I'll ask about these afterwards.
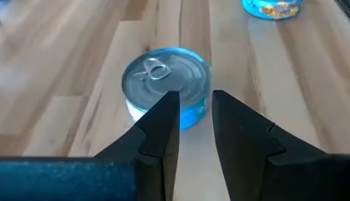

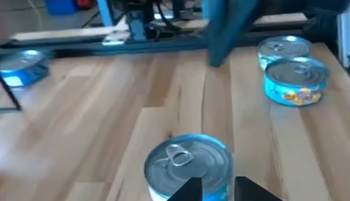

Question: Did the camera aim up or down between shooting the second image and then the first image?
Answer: Down.

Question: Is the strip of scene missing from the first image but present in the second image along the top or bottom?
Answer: Top.

